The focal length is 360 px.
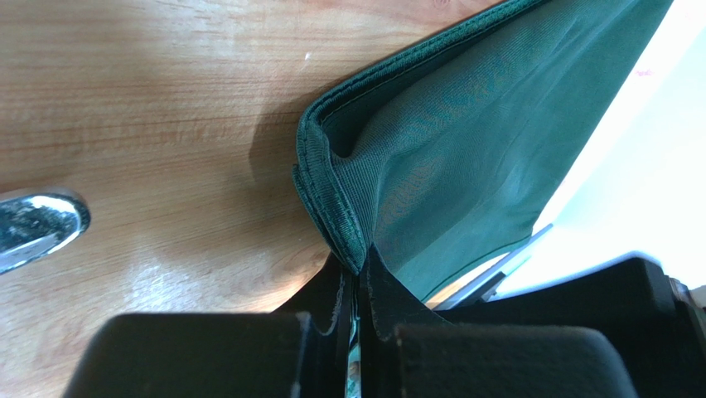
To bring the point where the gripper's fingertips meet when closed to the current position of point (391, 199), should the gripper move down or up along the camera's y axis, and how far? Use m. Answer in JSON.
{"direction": "up", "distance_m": 0.020}

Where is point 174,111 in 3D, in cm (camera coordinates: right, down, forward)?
(-3.7, -1.8, 7.1)

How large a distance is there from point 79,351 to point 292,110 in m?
0.084

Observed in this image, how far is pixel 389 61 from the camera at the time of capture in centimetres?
10.3

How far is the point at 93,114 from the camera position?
0.062 meters

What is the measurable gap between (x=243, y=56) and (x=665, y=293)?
0.155 metres

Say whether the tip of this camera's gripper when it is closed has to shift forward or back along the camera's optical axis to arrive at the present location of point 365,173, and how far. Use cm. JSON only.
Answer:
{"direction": "back", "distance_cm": 3.6}

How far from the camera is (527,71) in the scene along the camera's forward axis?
14.9 centimetres

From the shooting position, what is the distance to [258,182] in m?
0.099

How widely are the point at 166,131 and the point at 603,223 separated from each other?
0.714 m

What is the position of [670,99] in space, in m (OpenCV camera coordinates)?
(0.443, -0.145, 0.502)

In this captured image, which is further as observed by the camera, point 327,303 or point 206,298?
point 206,298

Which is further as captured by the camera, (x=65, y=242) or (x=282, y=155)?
(x=282, y=155)

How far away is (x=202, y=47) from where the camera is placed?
2.66 inches

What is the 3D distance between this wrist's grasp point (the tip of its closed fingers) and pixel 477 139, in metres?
0.081

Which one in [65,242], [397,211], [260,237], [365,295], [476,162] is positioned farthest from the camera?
[476,162]

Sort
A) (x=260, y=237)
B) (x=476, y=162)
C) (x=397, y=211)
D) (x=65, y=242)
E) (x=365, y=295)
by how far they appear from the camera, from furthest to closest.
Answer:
(x=476, y=162), (x=397, y=211), (x=260, y=237), (x=365, y=295), (x=65, y=242)

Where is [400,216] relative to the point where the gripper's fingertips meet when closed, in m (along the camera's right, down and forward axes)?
(0.021, -0.011, 0.020)

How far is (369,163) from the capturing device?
0.113 metres

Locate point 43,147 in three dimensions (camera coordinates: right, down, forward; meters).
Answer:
(-0.054, -0.009, 0.060)

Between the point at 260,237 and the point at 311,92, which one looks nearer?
the point at 311,92

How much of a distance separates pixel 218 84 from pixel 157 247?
4.4 cm

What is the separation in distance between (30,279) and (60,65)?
0.150 ft

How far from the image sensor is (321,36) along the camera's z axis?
8.3 cm

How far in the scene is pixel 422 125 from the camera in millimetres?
121

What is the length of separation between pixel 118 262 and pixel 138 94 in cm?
4.2

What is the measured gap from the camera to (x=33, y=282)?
73 millimetres
